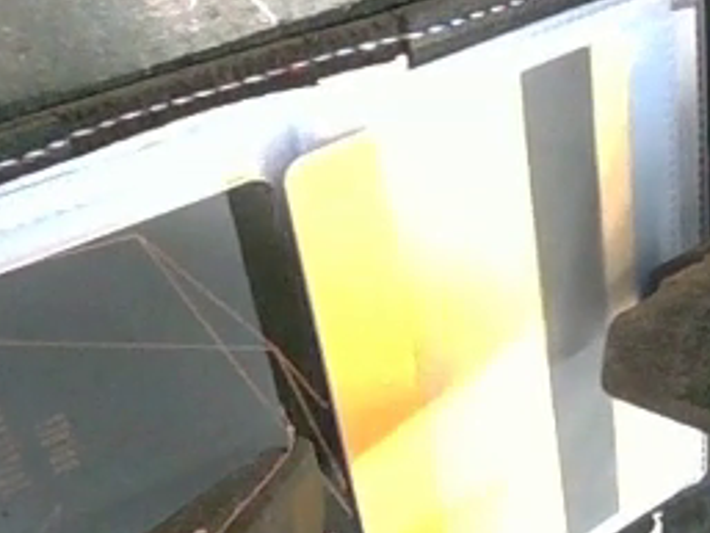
If you measured from the camera, would point (142, 299) or point (598, 236) be closer?

point (142, 299)

Give me the depth of point (708, 260). Round it.

roughly 16cm

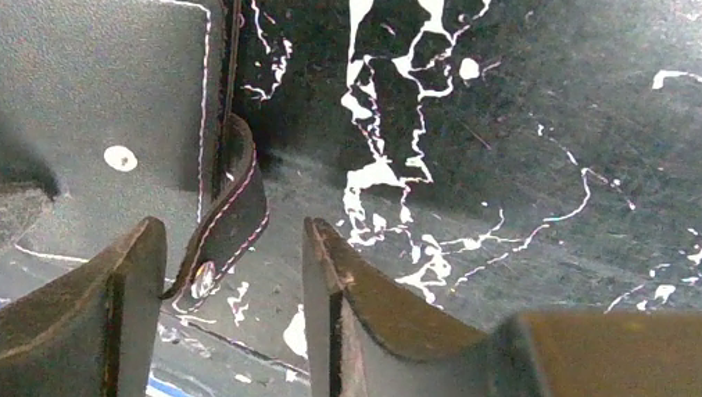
If you measured from the camera, would point (40, 240) or point (164, 135) be closer?

point (164, 135)

Give me the depth of point (412, 149). Round it.

roughly 15cm

